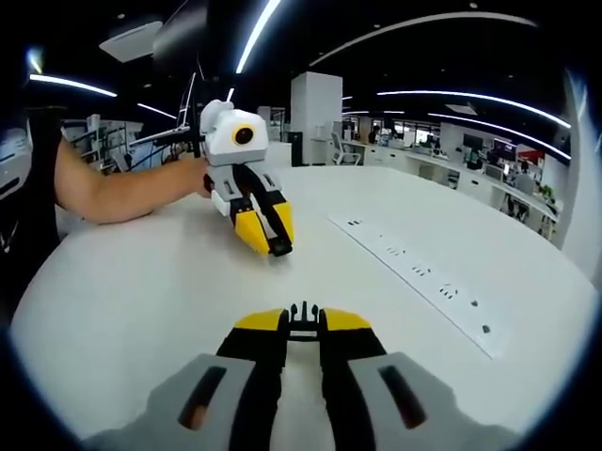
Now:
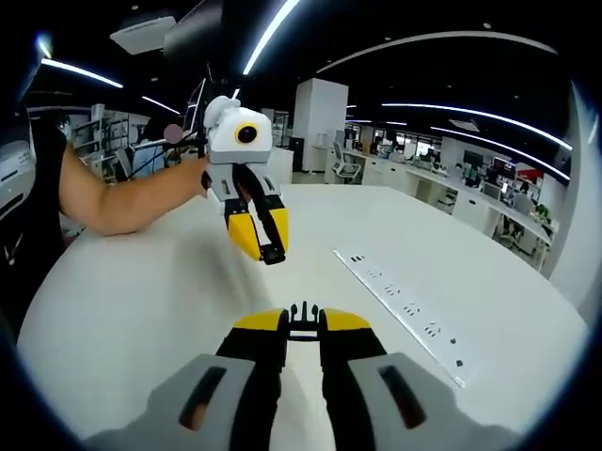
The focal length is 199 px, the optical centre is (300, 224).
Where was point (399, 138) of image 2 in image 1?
[397, 127]
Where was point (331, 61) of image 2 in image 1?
[323, 53]
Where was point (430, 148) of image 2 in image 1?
[429, 135]
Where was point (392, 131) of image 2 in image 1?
[390, 120]
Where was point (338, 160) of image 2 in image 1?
[337, 150]
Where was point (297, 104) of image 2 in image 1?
[293, 99]
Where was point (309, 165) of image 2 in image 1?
[309, 158]
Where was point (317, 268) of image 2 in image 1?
[311, 234]
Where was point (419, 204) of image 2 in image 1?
[424, 182]
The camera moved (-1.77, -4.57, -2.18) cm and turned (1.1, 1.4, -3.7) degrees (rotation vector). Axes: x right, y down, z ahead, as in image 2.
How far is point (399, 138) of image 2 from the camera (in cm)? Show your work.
Same point in image 1: (397, 127)
Lens distortion: too large to triangulate
Estimated depth ≈ 467.1 cm
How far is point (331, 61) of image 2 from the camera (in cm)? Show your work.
Same point in image 1: (323, 53)
Lens distortion: too large to triangulate
Estimated depth ≈ 298.6 cm
